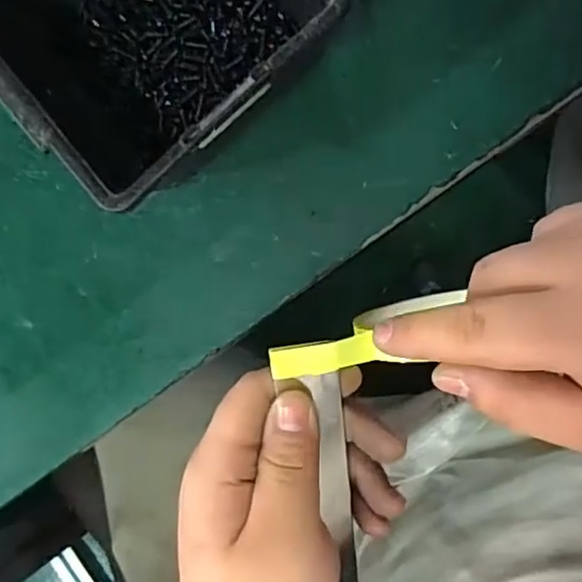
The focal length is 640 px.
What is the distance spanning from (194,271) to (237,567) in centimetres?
13.0

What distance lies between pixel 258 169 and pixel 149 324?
0.088 metres

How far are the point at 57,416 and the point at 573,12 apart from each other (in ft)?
0.966

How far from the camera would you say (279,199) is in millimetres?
293

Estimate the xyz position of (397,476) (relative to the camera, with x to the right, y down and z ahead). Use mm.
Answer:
(61, 106, 359)

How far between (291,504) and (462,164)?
160mm

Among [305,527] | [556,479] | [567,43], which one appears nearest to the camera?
[305,527]

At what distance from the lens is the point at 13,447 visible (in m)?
0.316

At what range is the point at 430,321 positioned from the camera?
0.698 feet

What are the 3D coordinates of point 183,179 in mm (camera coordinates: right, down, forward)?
(-48, -50, 297)

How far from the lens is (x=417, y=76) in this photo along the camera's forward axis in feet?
0.929

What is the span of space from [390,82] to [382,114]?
0.014m

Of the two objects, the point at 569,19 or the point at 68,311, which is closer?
the point at 569,19

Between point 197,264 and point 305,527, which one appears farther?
point 197,264

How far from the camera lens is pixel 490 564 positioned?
0.933 ft

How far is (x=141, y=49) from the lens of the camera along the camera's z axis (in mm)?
294

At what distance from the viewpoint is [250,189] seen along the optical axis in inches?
11.61

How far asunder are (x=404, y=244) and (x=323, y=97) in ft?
0.540

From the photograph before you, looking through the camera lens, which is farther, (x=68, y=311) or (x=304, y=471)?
(x=68, y=311)

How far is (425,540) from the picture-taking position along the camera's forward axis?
31.4cm

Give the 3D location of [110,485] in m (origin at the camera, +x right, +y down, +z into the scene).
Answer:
(-0.130, 0.141, 0.468)

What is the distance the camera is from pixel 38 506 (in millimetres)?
487

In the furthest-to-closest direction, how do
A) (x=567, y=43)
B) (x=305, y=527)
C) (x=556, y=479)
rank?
(x=556, y=479) → (x=567, y=43) → (x=305, y=527)
